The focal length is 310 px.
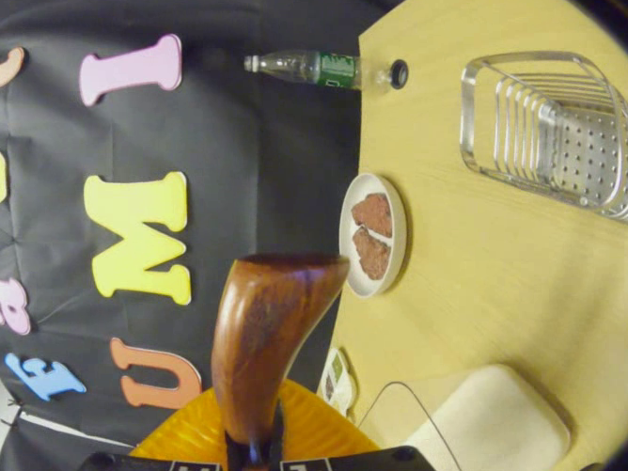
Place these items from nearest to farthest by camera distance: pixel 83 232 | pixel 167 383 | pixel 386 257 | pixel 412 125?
1. pixel 412 125
2. pixel 386 257
3. pixel 83 232
4. pixel 167 383

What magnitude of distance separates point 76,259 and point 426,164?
86.6 cm

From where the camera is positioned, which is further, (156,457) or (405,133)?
(405,133)

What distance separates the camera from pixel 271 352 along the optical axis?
0.257 ft

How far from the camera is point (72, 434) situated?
1.959 ft

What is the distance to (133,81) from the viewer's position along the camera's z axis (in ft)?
1.780

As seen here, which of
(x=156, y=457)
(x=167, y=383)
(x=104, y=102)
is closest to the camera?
(x=156, y=457)

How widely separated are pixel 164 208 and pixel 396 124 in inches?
21.64

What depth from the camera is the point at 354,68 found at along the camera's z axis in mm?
389

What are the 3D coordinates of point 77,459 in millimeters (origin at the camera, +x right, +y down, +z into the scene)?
(-859, 1000, 570)

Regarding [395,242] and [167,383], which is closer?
[395,242]

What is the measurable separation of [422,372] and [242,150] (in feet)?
1.927

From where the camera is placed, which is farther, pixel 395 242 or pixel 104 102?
pixel 104 102

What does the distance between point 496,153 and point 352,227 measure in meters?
0.357

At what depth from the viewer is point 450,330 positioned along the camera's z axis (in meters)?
0.302

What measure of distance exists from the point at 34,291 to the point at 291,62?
99.7cm

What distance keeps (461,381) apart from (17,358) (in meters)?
1.288

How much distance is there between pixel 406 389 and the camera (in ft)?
1.200

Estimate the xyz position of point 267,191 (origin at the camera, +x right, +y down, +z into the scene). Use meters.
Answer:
(-0.101, -0.113, 0.662)

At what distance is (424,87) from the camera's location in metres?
0.339

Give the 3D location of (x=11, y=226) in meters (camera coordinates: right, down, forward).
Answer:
(-0.924, -0.061, 0.585)

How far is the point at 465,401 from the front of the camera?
242 millimetres

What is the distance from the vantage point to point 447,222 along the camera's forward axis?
0.329 meters
